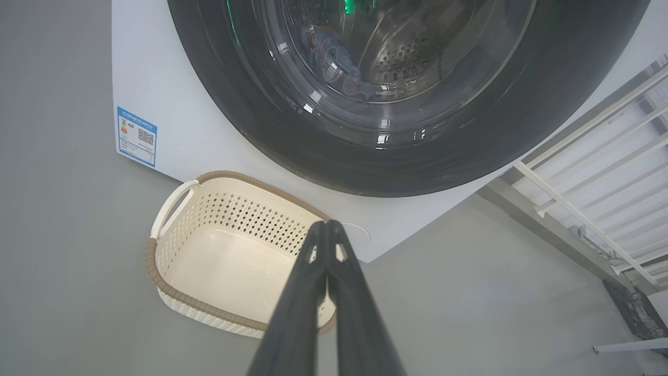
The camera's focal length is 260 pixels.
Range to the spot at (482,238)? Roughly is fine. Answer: 103 centimeters
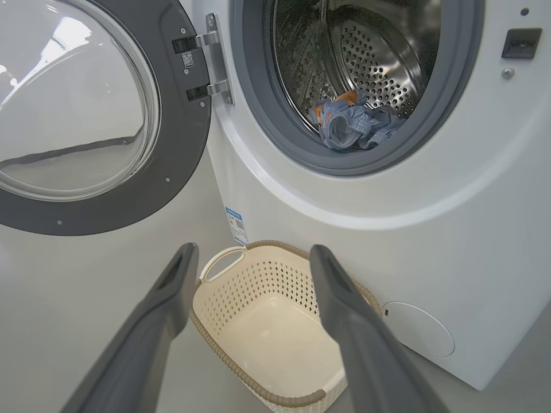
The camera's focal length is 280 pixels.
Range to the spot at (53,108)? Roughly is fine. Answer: 34 centimeters
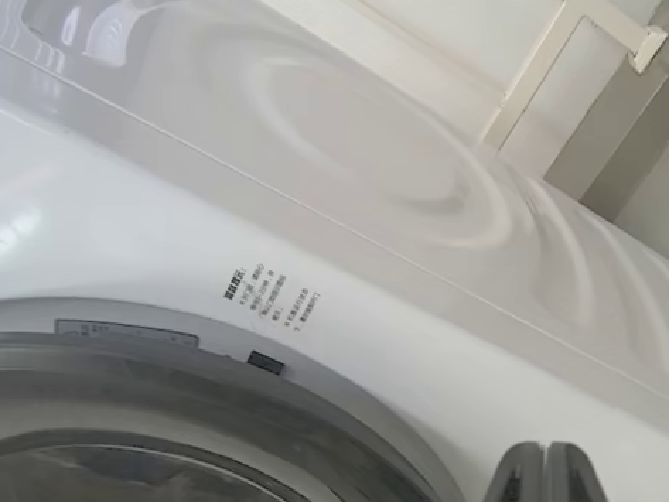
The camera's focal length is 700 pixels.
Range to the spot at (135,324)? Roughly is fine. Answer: 40 centimeters
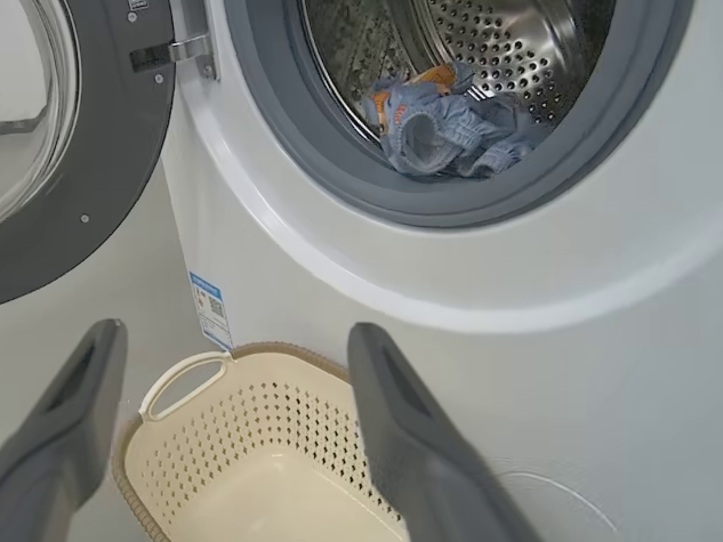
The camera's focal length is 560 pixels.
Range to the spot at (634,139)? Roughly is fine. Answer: 32 centimeters
